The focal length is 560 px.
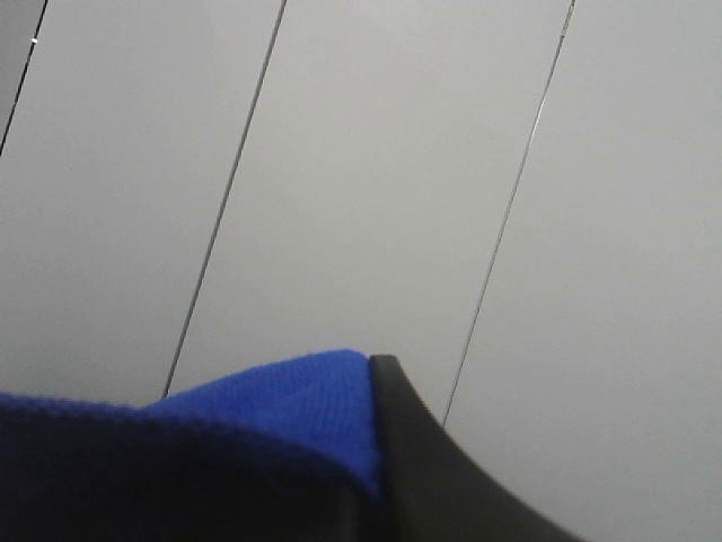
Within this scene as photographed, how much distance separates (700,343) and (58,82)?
2.399 feet

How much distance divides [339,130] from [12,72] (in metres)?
0.338

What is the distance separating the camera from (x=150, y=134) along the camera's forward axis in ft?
1.957

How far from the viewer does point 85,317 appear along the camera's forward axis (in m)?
0.610

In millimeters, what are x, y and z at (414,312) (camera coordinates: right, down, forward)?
(58, 66, 609)

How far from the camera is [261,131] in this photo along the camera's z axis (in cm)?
59.8

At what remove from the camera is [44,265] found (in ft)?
1.989

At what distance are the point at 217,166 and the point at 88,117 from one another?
0.141 m

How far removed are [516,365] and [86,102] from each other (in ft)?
1.747

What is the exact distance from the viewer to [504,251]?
0.606 metres

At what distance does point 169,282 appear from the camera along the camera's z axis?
60.8 centimetres

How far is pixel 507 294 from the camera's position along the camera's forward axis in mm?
609

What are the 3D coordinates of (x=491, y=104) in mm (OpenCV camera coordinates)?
(137, -155, 597)

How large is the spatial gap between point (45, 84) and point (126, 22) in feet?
0.348

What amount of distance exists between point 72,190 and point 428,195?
14.79 inches

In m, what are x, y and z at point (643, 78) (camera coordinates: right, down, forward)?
(0.295, -0.181, 0.597)

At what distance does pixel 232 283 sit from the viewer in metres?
0.608

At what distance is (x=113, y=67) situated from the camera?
0.589 meters
